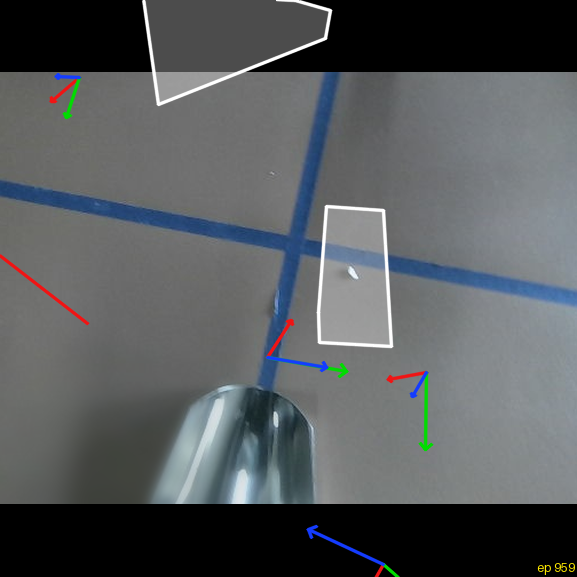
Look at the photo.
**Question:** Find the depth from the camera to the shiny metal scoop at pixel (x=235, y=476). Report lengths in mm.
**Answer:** About 295mm.

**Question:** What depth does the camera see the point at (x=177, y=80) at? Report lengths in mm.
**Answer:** Around 329mm.

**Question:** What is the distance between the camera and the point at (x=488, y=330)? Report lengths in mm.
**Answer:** The point at (x=488, y=330) sits about 317mm away.

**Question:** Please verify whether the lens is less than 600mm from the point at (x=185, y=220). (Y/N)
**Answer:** Y

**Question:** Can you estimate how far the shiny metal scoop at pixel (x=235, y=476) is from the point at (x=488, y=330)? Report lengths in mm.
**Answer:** I get 171mm.

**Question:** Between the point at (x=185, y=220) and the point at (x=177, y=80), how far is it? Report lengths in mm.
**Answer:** 88mm

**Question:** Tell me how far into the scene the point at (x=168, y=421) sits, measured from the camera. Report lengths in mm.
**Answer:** Approximately 318mm.

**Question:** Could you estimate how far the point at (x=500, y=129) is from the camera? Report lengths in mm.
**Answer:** 323mm or so.

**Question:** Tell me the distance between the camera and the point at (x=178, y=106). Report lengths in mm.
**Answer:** About 328mm from the camera.

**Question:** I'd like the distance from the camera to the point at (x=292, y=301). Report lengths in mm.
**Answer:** Looks like 320mm.

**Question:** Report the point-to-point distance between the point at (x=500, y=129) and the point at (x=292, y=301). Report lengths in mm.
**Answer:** 168mm

